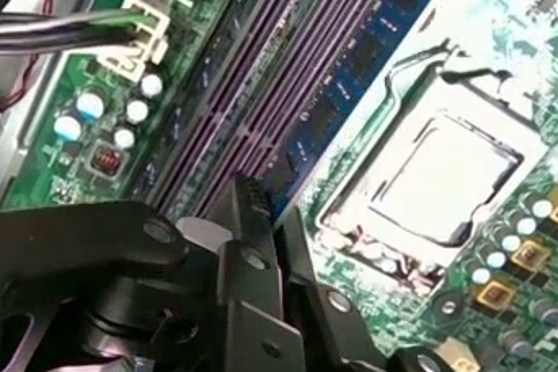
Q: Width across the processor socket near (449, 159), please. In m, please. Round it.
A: Looks like 0.06 m.
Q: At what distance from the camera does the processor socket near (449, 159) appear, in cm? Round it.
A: I'd estimate 20 cm.
